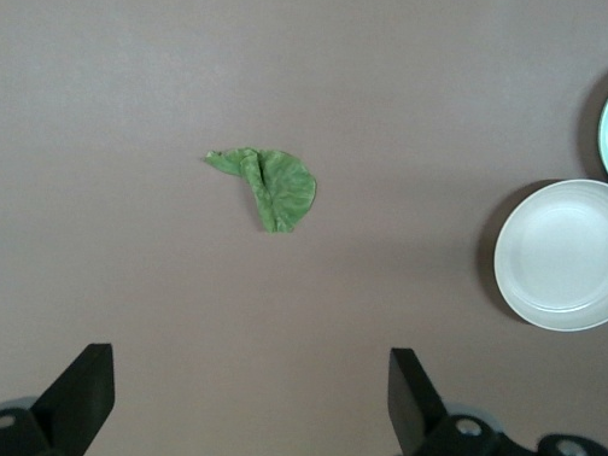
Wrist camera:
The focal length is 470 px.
Along the gripper's forward direction, how far do the fingertips have left to the green lettuce?
441mm

